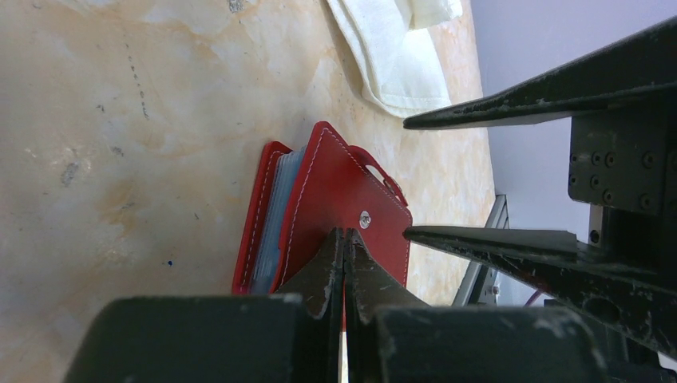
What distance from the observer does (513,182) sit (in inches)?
24.10

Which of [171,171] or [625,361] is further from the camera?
[625,361]

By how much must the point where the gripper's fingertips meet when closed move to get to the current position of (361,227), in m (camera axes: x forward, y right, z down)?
(0.016, 0.008, -0.002)

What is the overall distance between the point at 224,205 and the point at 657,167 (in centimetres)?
14.9

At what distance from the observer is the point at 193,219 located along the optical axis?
113mm

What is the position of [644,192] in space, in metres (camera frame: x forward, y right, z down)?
(0.120, 0.106, 0.000)

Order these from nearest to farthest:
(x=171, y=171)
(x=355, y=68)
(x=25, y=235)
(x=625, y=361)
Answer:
(x=25, y=235), (x=171, y=171), (x=355, y=68), (x=625, y=361)

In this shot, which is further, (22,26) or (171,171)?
(171,171)

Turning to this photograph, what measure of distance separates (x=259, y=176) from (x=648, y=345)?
13.6cm

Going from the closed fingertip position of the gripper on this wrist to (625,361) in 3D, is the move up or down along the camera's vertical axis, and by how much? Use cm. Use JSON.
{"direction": "down", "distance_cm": 11.8}

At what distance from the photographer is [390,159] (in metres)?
0.239

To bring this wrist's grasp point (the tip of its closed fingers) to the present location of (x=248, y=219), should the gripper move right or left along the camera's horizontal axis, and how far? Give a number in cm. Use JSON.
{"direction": "left", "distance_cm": 3.6}

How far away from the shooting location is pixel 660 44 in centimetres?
9.3

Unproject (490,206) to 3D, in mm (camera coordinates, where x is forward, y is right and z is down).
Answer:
(520, 222, 22)

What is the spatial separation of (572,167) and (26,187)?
19.7cm

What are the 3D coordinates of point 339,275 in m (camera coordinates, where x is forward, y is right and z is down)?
(0.094, -0.001, 0.023)

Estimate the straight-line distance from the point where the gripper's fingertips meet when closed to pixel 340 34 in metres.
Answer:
0.116

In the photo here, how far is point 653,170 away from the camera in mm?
116

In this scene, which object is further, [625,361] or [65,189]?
[625,361]

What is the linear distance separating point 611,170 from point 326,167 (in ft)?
0.373

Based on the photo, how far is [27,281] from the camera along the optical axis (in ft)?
0.254

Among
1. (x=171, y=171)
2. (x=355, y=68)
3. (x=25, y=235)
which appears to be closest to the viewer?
(x=25, y=235)

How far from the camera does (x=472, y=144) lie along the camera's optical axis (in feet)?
1.448

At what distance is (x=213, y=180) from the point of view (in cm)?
12.0

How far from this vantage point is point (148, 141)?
0.102 metres

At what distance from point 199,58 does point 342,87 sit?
0.292ft

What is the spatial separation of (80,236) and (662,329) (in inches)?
6.21
